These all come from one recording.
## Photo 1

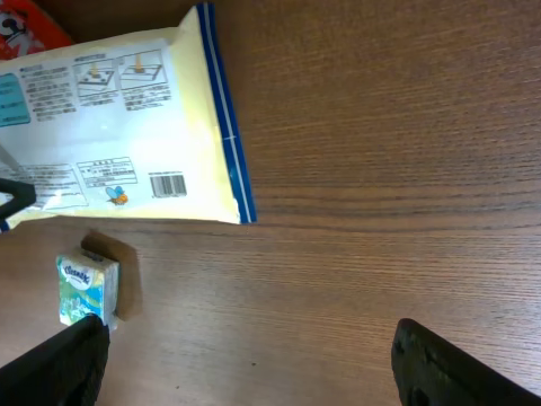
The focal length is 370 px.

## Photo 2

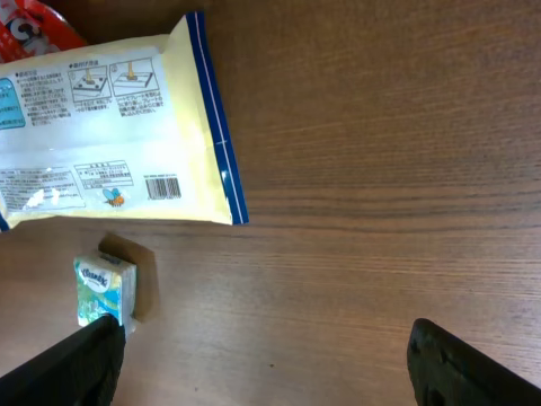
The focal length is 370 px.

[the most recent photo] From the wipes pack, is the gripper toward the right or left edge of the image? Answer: Right.
